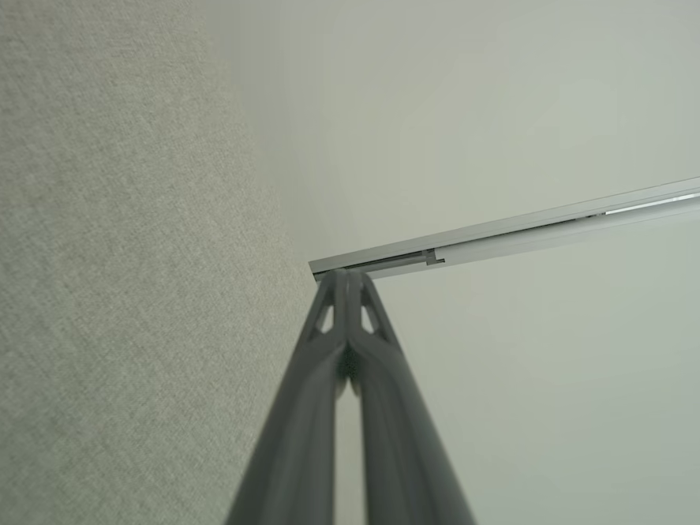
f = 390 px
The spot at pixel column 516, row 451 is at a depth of 37.6 inches.
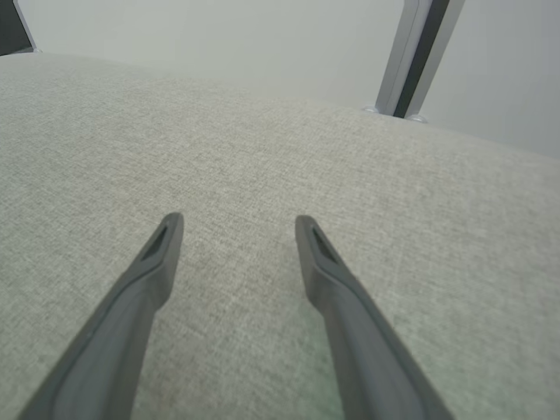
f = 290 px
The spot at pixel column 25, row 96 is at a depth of 8.6 inches.
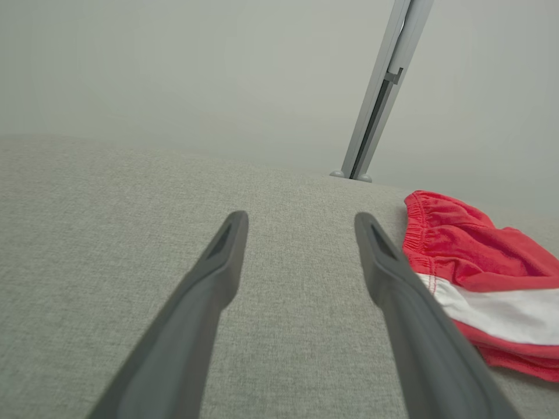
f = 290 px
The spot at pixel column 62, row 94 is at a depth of 24.1 inches.
